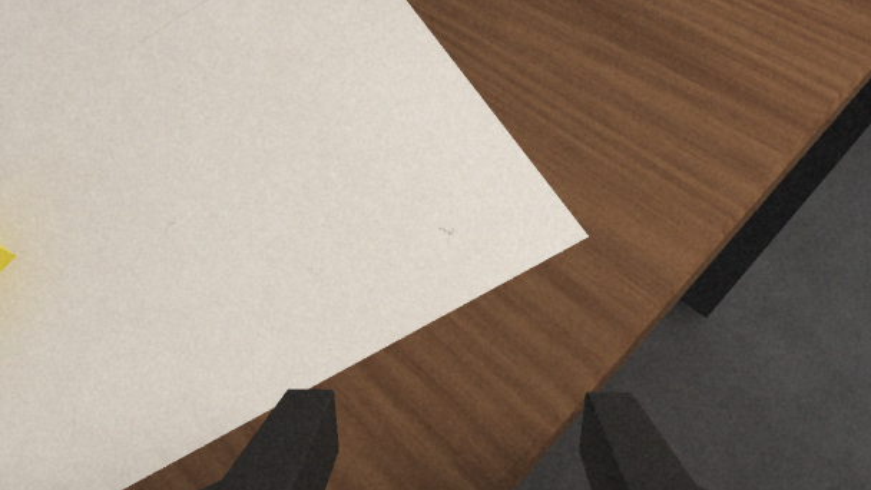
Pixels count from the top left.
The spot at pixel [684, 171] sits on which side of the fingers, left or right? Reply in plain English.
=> I'm going with right.
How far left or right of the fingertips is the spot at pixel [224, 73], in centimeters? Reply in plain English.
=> 7.8 cm to the left.
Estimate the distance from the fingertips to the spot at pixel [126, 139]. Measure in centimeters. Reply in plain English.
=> 14.4 cm.
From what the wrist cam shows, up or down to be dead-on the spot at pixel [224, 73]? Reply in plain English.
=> Looks like up.
